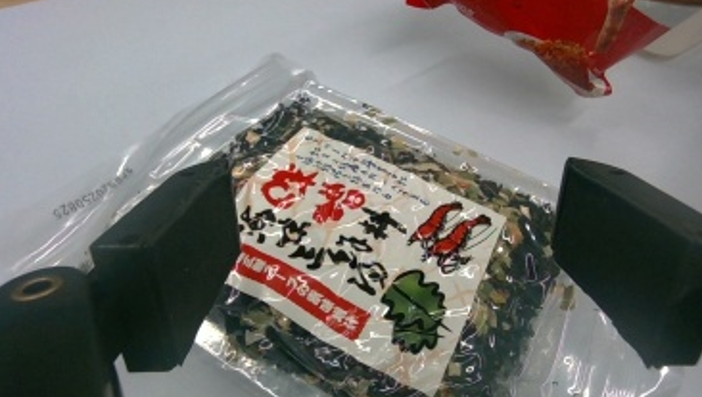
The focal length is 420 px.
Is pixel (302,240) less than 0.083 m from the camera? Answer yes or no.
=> No
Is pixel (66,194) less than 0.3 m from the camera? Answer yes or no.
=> Yes
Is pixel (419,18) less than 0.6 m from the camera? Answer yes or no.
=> Yes
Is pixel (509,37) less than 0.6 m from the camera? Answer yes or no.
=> Yes
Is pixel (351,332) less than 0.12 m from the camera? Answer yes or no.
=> No
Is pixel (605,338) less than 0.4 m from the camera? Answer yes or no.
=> Yes
